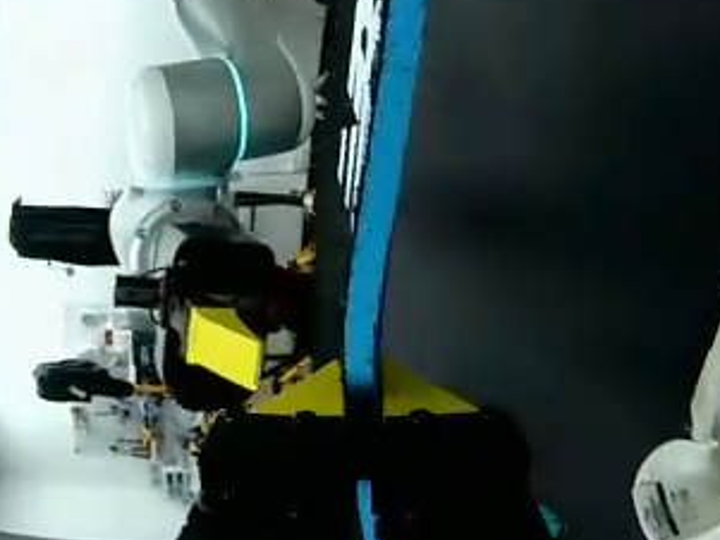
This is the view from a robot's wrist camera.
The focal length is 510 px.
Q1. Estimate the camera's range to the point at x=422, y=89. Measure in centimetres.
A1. 76 centimetres

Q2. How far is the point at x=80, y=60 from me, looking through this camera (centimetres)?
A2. 256 centimetres

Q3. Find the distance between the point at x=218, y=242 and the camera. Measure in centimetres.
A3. 31 centimetres

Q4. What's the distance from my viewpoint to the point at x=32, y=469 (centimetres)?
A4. 307 centimetres

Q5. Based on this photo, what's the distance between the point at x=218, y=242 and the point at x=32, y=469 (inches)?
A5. 158 inches

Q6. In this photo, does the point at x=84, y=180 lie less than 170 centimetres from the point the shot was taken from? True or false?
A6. false

